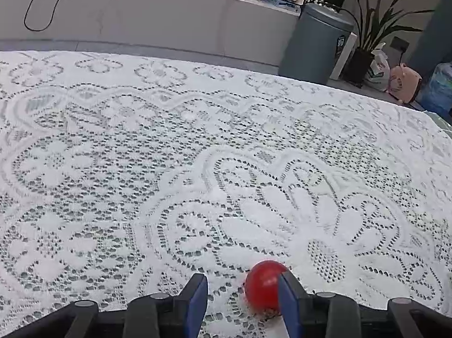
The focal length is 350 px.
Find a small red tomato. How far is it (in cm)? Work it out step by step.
Position in the image: (261, 283)
Edge pixels: (258, 310), (269, 260)
Span in the image = √((269 − 258)² + (310 − 260)²) = 51 px
Physical span ≈ 2.8 cm
Distance = focal length × physical span / span in the image = 350 × 2.8 / 51 = 19.2 cm
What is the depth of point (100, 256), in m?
0.182
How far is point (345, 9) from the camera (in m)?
1.810
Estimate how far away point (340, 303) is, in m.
0.097
